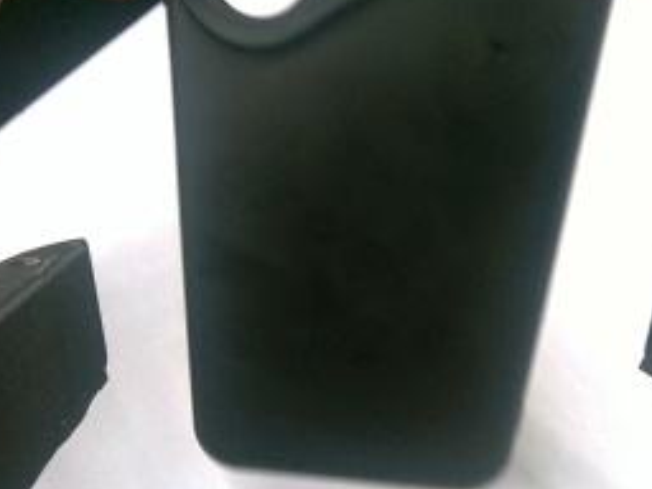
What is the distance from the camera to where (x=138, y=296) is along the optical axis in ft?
0.813

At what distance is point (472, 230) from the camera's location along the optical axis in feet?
0.347

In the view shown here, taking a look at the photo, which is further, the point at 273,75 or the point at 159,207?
the point at 159,207

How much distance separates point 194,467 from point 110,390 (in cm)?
5.6

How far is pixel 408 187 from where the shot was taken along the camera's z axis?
0.339 ft

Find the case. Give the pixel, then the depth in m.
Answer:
(370, 192), 0.104 m

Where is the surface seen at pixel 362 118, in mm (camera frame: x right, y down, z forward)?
(7, -22, 100)

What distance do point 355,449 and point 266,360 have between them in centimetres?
3.1

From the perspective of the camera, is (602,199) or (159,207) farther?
(159,207)

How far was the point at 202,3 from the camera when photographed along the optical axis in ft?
0.312

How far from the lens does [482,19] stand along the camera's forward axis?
9.3cm

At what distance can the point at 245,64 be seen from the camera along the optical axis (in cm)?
9.8

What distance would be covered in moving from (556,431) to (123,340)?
6.83 inches

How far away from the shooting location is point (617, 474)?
140mm

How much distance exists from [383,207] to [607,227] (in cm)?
11.4

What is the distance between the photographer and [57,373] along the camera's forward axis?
7.6cm

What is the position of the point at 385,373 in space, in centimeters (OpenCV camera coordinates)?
(1.3, 2.8, 11.8)

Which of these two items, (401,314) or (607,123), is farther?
(607,123)
